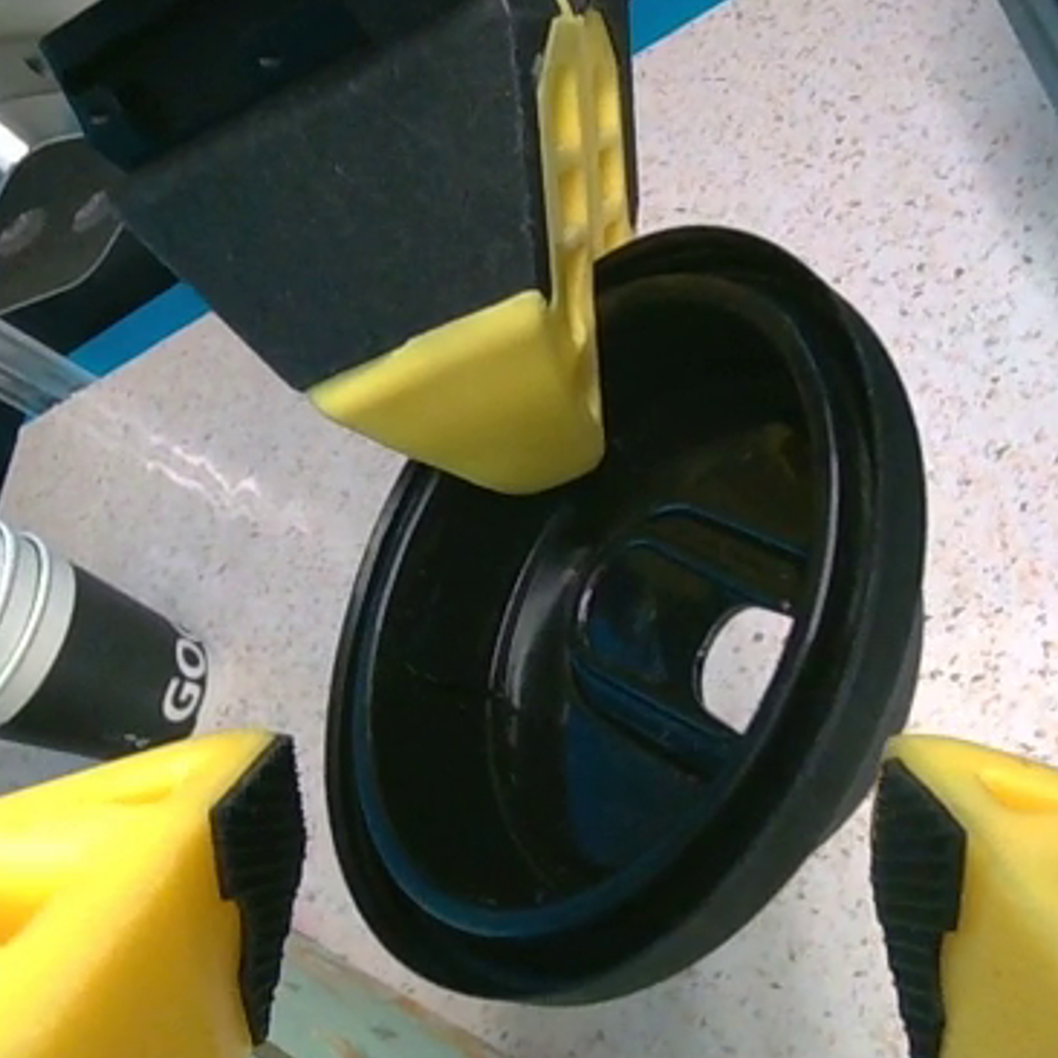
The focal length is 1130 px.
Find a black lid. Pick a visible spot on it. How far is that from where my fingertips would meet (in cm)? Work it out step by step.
Where the fingertips would meet: at (578, 793), depth ~ 9.3 cm
Black lid: at (637, 614), depth ~ 15.3 cm
Ahead = object depth - fingertip depth = 15.3 - 9.3 = 6.0 cm
Right of the fingertips ~ 0.9 cm
Down from the fingertips ~ -0.2 cm
Total distance = sqrt(ahead**2 + right**2 + down**2) = sqrt(6.0**2 + 0.9**2 + (-0.2)**2) = 6.1 cm
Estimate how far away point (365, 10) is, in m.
0.129
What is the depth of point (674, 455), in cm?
15.5
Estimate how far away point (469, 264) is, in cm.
13.1
